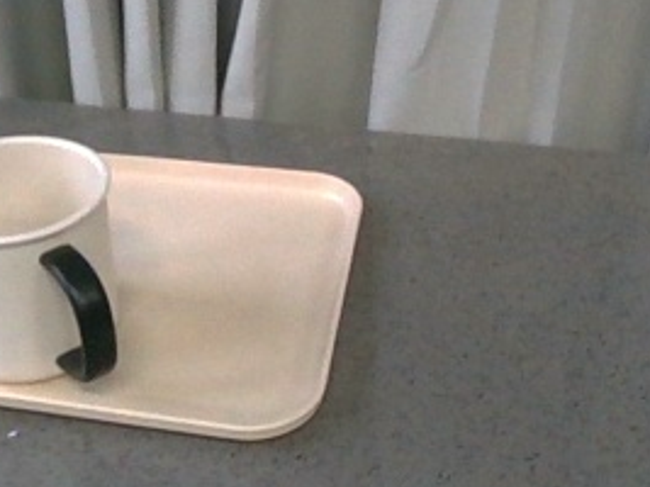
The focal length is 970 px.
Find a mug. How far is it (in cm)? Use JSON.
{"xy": [8, 213], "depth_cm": 47.2}
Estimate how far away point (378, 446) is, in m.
0.42
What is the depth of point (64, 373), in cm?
46.0
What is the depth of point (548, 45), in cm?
61.9
